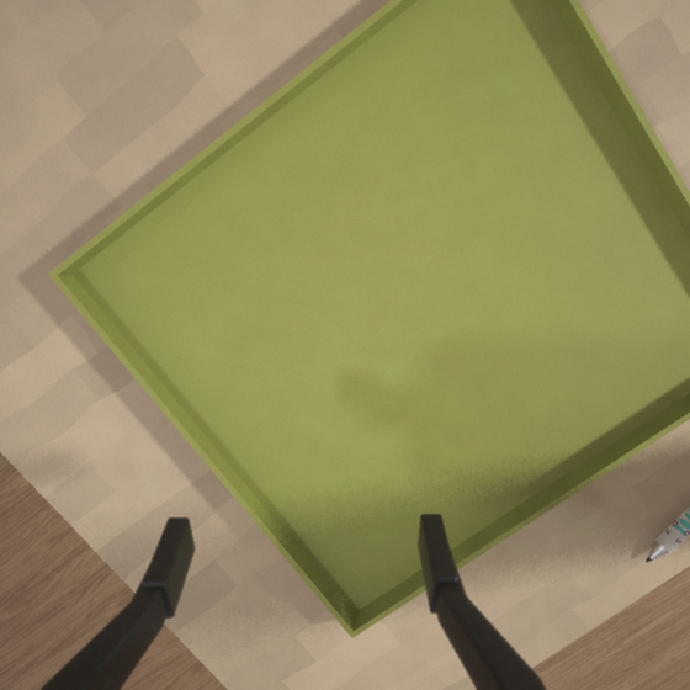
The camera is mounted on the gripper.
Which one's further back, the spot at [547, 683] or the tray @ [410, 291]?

spot at [547, 683]

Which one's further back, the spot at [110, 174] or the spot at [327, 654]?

spot at [327, 654]

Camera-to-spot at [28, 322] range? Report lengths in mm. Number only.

234

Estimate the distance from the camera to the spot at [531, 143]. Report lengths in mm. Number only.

219

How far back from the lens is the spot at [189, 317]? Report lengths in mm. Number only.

231

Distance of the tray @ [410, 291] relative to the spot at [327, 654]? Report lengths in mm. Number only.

204

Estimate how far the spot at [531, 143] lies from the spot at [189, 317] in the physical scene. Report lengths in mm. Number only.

177

